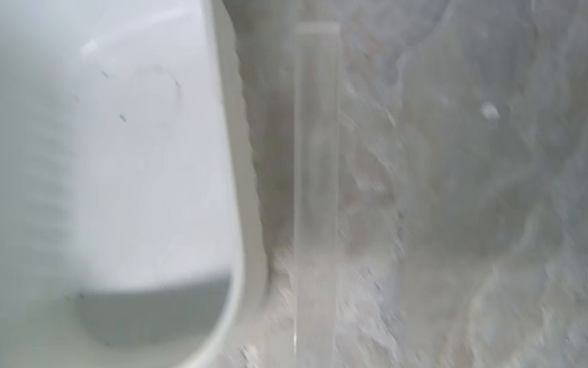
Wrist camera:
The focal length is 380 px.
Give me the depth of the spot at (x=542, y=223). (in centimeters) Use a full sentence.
From where the picture was taken, the spot at (x=542, y=223) is about 20.8 centimeters away.
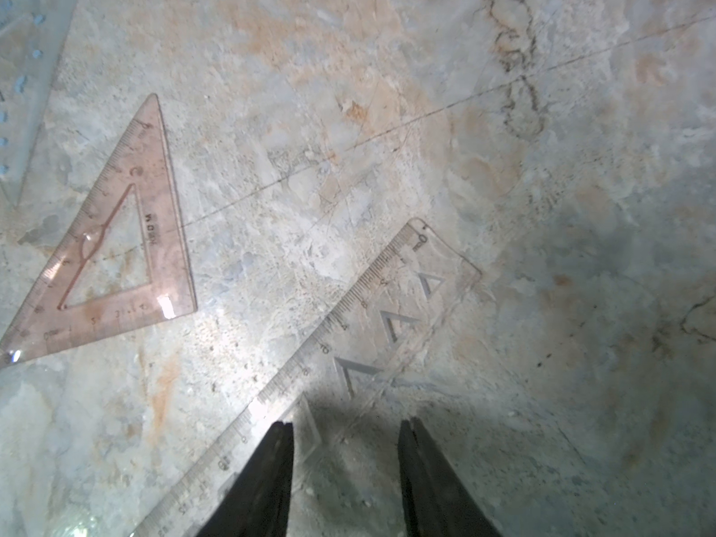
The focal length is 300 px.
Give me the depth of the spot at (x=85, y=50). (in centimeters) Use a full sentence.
From where the picture was taken, the spot at (x=85, y=50) is about 12.1 centimeters away.
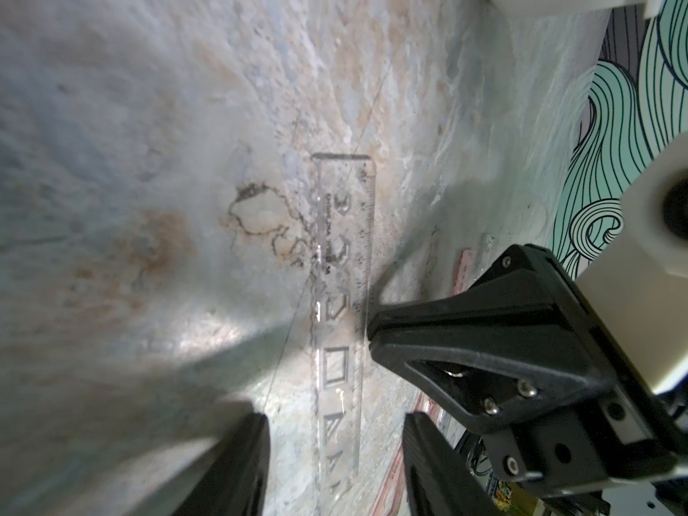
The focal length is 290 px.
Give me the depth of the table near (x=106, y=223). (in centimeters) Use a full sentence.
From where the picture was taken, the table near (x=106, y=223) is about 5.6 centimeters away.
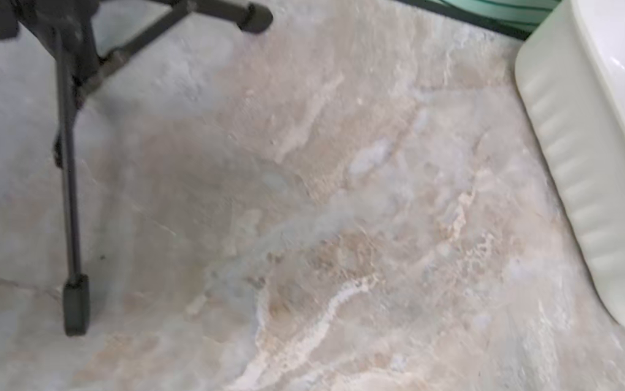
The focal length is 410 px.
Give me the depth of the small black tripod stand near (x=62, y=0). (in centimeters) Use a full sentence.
From where the picture was taken, the small black tripod stand near (x=62, y=0) is about 14.9 centimeters away.
